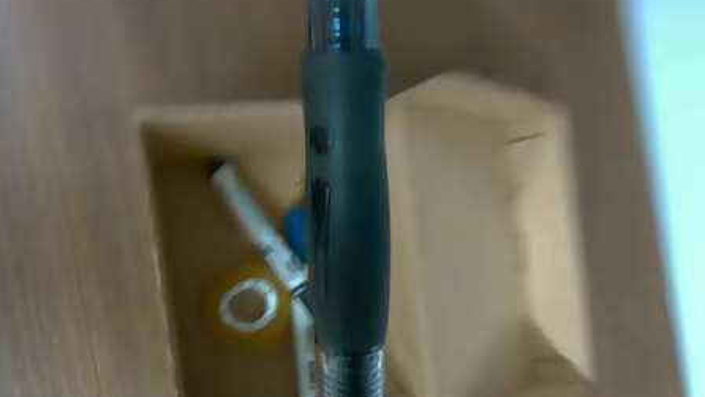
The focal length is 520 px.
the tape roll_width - 0.057 m.
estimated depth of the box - 0.336 m.
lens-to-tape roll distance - 0.356 m.
